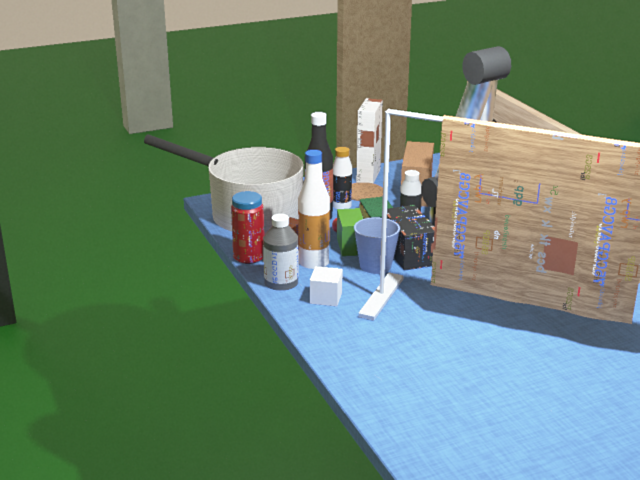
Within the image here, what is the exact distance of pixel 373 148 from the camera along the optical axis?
222.5 cm

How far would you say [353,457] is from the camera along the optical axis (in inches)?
104.59

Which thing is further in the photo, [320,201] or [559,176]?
[320,201]

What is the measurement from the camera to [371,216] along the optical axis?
204.9cm

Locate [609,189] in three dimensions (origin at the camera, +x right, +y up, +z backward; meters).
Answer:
(0.455, 0.079, -1.539)

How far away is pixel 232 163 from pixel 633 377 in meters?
0.98

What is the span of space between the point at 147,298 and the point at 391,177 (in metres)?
1.38

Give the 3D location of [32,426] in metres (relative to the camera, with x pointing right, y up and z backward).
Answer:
(-0.813, -0.528, -2.774)

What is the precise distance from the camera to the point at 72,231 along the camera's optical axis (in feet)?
12.64

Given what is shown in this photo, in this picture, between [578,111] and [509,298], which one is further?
[578,111]

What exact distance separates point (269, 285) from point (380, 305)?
0.719 ft

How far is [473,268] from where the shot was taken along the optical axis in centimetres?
169.2

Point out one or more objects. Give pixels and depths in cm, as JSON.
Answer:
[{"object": "block", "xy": [326, 286], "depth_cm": 177.0}]

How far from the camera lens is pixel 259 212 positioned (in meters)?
1.88

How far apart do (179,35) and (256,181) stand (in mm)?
4377

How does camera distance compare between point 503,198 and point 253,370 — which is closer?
point 503,198

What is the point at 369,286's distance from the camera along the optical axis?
1.85m

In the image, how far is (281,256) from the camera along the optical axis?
1.80 m
